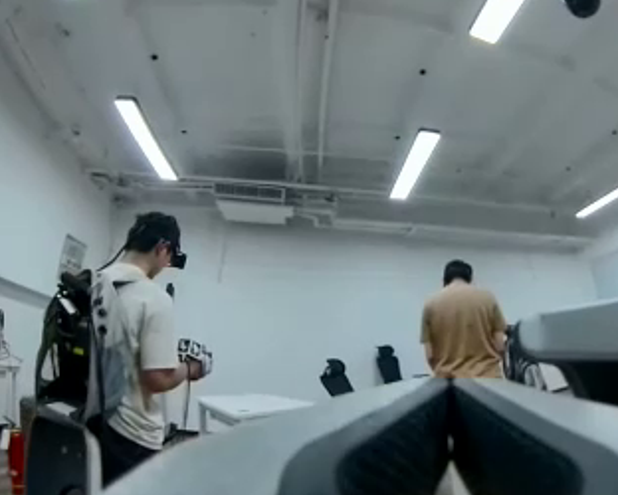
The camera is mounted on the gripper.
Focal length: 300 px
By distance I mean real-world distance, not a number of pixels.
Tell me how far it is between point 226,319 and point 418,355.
2.35 m
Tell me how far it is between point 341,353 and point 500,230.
2.71 m
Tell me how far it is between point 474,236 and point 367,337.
2.17 m
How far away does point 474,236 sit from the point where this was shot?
3.93 m
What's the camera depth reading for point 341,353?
3.53 m
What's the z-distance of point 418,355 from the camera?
3.43 m
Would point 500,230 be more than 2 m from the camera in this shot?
yes
